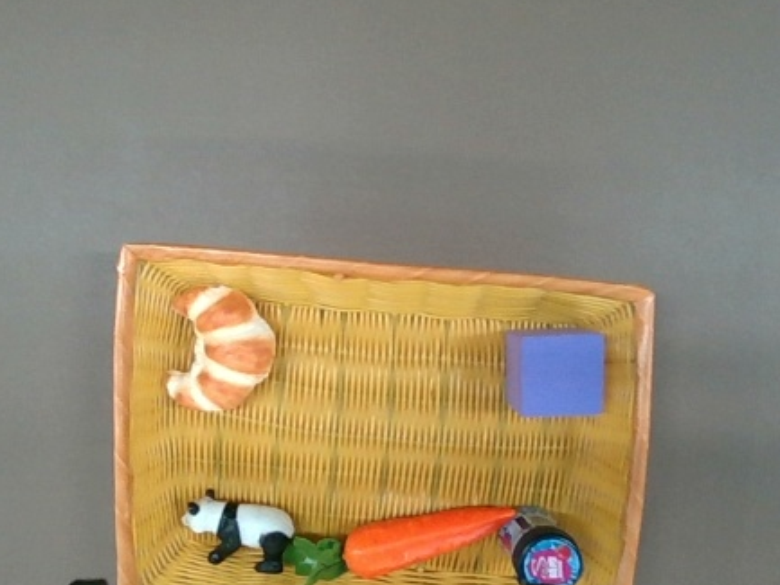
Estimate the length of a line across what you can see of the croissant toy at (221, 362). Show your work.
True size ~ 9.8 cm
Edge pixels: (218, 412), (227, 286)
Apparent size = sqrt((227 - 218)**2 + (412 - 286)**2) = 126 px
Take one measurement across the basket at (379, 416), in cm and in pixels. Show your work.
True size ~ 39.9 cm
Edge pixels: (115, 425), (643, 469)
Apparent size = sqrt((643 - 115)**2 + (469 - 425)**2) = 530 px
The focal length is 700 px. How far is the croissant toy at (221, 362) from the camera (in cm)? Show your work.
Depth = focal length * true size / apparent size = 700 * 9.8 / 126 = 54.4 cm
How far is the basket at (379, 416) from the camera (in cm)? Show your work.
Depth = focal length * true size / apparent size = 700 * 39.9 / 530 = 52.7 cm
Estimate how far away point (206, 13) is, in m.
0.557
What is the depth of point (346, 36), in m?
0.558
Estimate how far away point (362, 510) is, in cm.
59.1
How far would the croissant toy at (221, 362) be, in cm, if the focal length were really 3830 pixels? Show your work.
Depth = focal length * true size / apparent size = 3830 * 9.8 / 126 = 297.9 cm
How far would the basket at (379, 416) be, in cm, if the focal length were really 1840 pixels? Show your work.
Depth = focal length * true size / apparent size = 1840 * 39.9 / 530 = 138.5 cm
